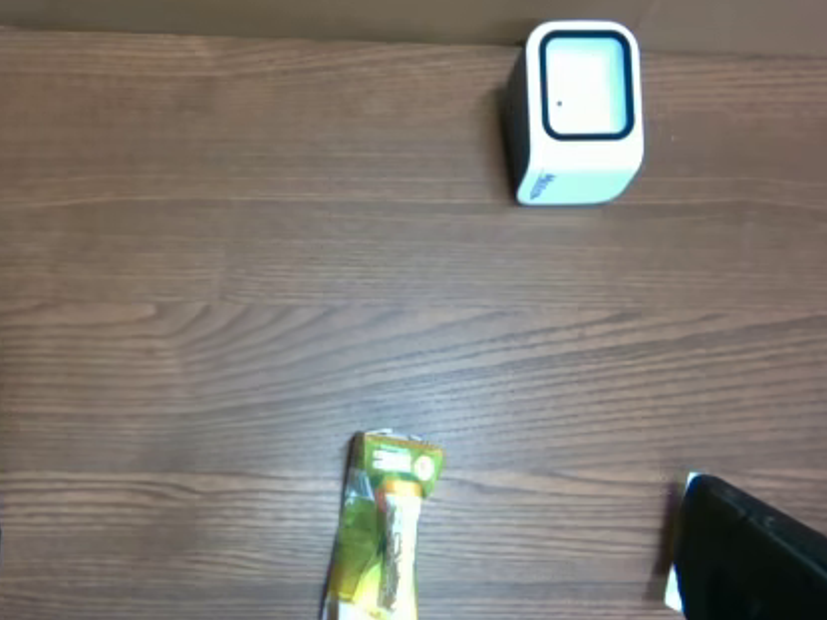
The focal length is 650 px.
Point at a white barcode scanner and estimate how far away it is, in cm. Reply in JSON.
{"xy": [572, 114], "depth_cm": 48.5}
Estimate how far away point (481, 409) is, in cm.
47.3
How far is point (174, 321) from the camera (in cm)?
48.3
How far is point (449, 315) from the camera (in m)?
0.497
